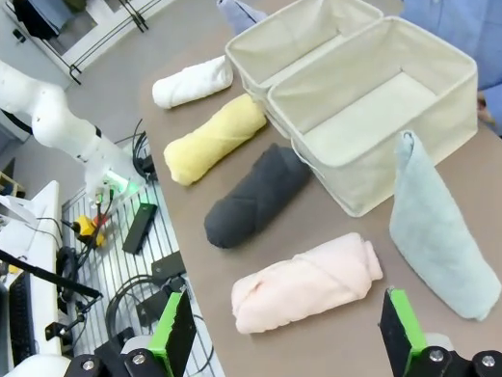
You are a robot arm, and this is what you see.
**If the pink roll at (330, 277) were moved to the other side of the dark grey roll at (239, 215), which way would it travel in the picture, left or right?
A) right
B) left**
B

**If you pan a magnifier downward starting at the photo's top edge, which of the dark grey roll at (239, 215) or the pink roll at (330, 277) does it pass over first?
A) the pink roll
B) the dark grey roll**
B

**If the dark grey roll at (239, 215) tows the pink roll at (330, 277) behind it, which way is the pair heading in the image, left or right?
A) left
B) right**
A

